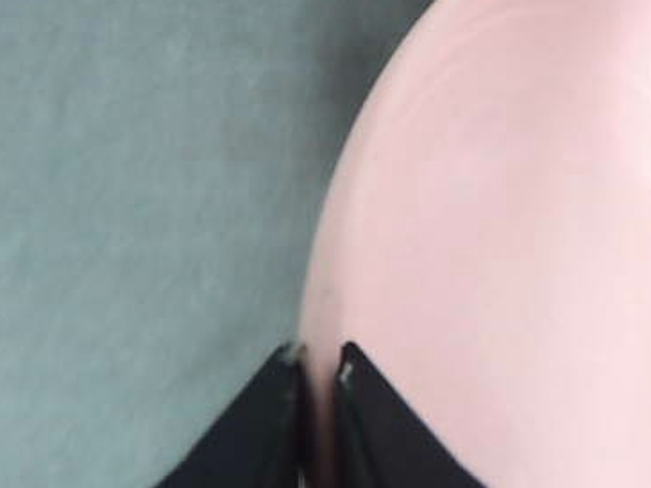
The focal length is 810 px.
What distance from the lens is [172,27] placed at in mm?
380

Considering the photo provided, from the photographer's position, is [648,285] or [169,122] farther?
[169,122]

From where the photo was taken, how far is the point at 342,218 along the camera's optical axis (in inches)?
5.95

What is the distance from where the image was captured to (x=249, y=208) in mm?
369

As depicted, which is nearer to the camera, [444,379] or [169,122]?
[444,379]

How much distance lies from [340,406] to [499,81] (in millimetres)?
101

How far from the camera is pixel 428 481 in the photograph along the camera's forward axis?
85mm

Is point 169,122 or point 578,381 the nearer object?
point 578,381

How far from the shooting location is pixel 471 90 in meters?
0.17

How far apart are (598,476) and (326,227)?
0.09 metres

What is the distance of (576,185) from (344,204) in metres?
0.07

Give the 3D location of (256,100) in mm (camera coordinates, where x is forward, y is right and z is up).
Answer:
(373, -32, 67)

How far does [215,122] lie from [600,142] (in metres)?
0.21

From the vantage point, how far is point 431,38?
0.16 meters

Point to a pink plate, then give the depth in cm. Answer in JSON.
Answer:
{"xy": [591, 267], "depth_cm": 20.1}

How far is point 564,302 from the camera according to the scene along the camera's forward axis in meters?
0.19

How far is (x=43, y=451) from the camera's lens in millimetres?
365

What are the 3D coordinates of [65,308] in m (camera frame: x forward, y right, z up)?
(0.370, -0.118, -0.029)
